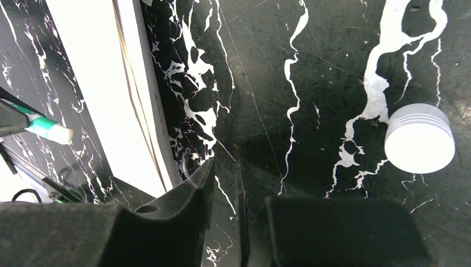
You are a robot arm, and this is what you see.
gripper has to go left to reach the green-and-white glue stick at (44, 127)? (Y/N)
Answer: Y.
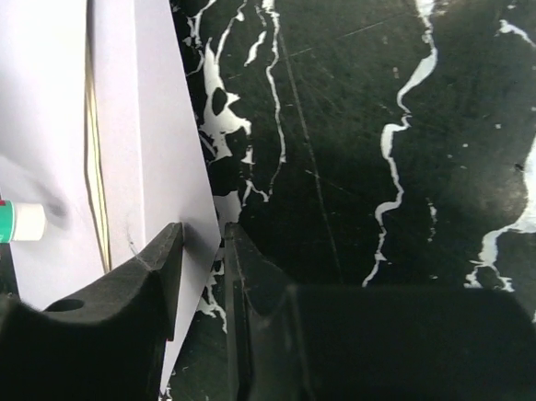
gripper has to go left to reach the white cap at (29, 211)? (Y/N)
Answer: Y.
